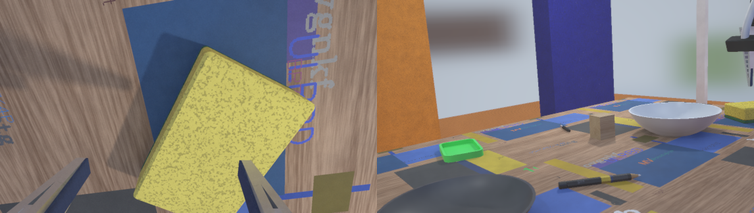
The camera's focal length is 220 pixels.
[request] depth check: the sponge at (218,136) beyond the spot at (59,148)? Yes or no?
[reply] No.
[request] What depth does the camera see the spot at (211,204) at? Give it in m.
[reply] 0.148
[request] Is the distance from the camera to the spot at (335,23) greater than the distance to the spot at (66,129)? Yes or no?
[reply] No.
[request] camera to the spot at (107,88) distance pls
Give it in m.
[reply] 0.150
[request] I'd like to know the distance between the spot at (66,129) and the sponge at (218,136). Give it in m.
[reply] 0.112
